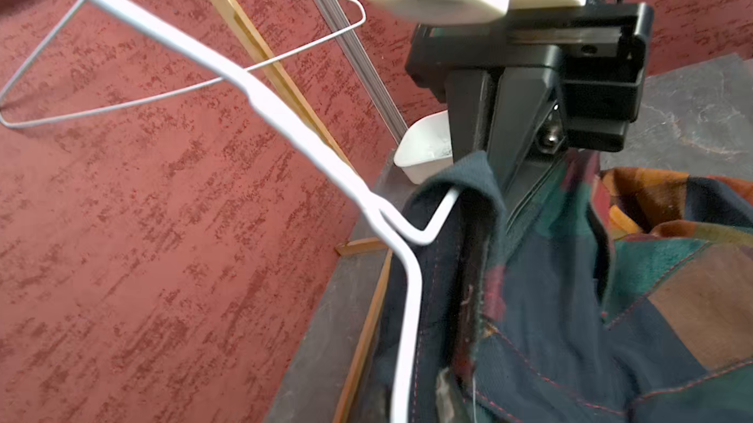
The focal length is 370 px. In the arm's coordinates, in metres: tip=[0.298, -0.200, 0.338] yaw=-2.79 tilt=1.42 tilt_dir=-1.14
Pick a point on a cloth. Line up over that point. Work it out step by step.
Cloth: pixel (645, 310)
Going straight down, the gripper lands at: (416, 399)
Error right in the picture ≈ 0.075 m
Error up in the picture ≈ 0.067 m
Picture right, in the arm's axes = (cos(yaw), sin(yaw)) = (cos(-2.79), sin(-2.79)) = (-0.939, -0.344)
Picture up, in the arm's axes = (-sin(yaw), cos(yaw)) = (0.344, -0.939)
Move = error right × picture right + error up × picture up = 0.075 × (-0.939, -0.344) + 0.067 × (0.344, -0.939) = (-0.047, -0.089) m
Target = tip + move = (0.298, -0.200) + (-0.047, -0.089) = (0.251, -0.289) m
Length of the move = √((-0.047)² + (-0.089)²) = 0.101 m
Lined up before moving (within 0.02 m)? 0.101 ≥ 0.02, so no
